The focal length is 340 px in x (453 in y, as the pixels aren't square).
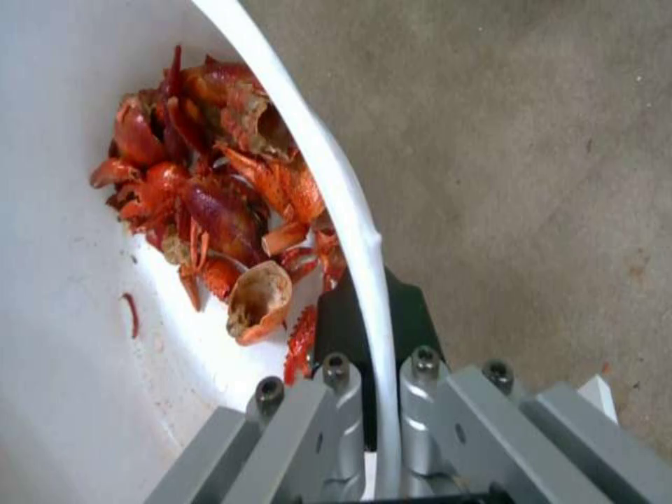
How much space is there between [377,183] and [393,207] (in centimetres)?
5.5

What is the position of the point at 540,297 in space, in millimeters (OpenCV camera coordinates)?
(401, 66, 675)

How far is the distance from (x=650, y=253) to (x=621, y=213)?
6.9 centimetres

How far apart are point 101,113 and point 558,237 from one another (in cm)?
71.2

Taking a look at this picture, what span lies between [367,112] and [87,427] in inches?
26.59

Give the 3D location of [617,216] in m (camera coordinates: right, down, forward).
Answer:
(0.491, -0.048, 0.595)

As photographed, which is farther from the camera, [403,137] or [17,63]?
[403,137]

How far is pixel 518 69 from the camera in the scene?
618 millimetres

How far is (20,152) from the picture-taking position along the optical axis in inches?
6.55

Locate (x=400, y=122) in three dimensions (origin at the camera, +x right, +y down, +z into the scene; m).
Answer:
(0.133, -0.209, 0.729)

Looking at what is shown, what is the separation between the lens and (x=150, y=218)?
190mm

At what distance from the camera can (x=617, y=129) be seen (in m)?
0.573

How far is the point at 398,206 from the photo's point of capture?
76.7cm

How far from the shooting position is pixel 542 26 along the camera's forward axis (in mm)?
593

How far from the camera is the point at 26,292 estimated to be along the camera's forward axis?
7.16 inches

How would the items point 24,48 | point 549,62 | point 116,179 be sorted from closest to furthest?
point 24,48
point 116,179
point 549,62

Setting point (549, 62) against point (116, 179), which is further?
point (549, 62)

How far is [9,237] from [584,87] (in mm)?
751

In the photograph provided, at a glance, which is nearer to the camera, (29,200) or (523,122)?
(29,200)

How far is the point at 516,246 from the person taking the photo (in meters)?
0.674

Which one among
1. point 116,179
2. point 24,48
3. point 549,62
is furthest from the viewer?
point 549,62

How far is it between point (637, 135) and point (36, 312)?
78.5 cm

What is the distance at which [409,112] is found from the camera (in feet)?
2.348
